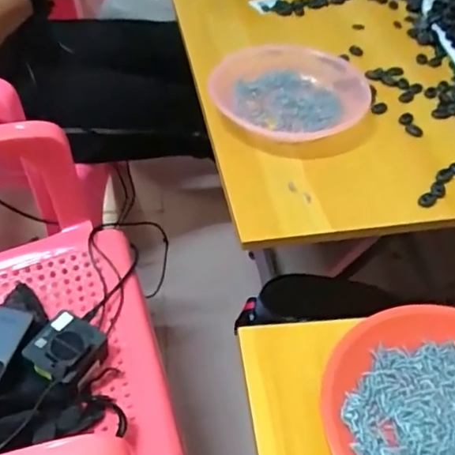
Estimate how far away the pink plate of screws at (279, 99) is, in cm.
71.2
